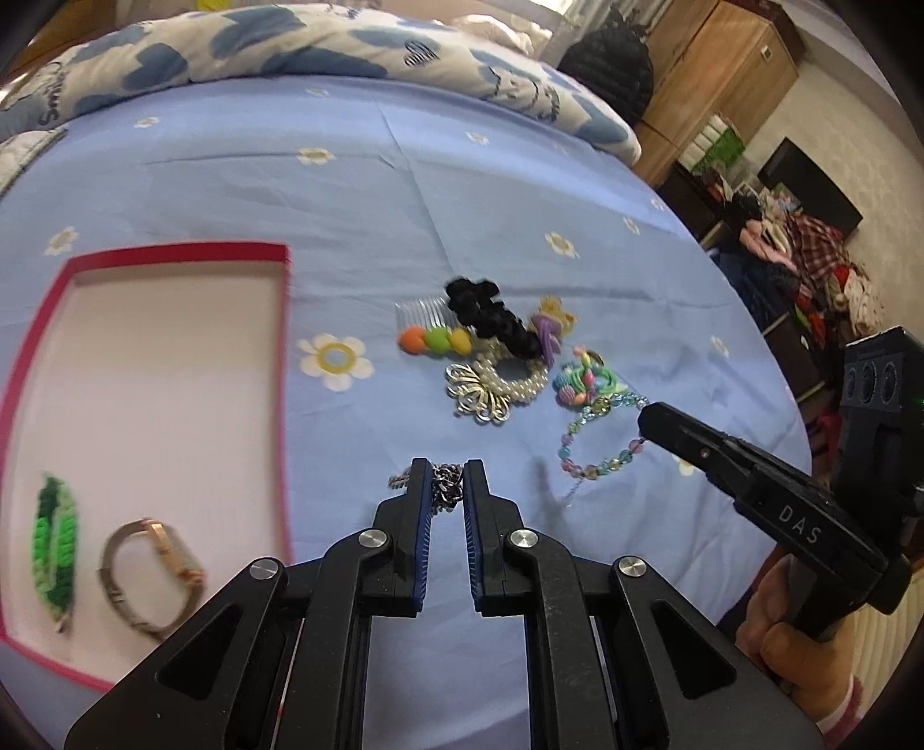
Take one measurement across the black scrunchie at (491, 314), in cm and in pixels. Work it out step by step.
Physical size ≈ 7.9 cm
Edges: (457, 277), (523, 359)
Size in pixels = √((523 − 457)² + (359 − 277)²) = 105 px
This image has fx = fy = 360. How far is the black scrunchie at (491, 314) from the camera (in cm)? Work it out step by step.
Distance = focal length × physical size / size in pixels = 360 × 7.9 / 105 = 27.1 cm
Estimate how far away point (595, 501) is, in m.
0.230
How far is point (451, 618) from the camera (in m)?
0.157
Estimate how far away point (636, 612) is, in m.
0.051
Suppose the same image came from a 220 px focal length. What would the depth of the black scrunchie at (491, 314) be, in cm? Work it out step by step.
Distance = focal length × physical size / size in pixels = 220 × 7.9 / 105 = 16.6 cm
